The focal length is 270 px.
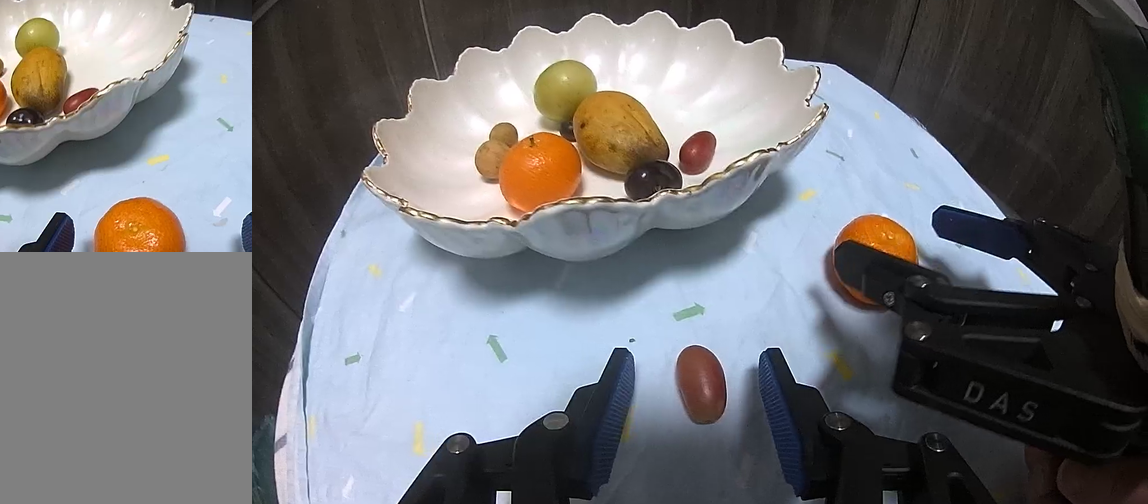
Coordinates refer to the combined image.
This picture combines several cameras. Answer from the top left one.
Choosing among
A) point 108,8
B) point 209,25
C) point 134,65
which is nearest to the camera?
point 134,65

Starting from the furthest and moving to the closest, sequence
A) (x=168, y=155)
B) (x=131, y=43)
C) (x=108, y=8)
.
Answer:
(x=108, y=8) → (x=131, y=43) → (x=168, y=155)

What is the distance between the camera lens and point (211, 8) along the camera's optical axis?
0.571m

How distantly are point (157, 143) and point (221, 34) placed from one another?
0.643ft

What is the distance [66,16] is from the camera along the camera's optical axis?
31.9cm

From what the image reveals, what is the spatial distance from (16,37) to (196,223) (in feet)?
0.803

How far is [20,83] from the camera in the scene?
0.207 m

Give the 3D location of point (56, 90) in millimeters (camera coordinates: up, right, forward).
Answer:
(28, -55, 210)

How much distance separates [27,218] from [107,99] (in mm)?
93

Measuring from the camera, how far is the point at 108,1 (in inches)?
11.85

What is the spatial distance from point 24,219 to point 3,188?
0.109ft

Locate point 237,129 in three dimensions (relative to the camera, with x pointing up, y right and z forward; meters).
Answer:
(-0.002, 0.082, 0.191)

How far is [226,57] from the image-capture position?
0.267 metres

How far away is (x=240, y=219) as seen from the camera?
0.460 feet

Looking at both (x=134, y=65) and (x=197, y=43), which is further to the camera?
(x=197, y=43)

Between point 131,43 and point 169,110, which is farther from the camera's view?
point 131,43

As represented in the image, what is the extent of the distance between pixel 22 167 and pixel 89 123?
78mm

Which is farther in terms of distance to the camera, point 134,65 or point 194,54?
point 194,54

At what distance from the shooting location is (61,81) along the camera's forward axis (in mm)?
219

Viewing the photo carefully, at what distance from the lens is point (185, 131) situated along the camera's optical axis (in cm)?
19.7

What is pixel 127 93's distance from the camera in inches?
5.54

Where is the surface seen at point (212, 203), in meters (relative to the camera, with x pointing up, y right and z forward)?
(-0.046, 0.051, 0.151)

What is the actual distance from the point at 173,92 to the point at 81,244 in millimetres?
147
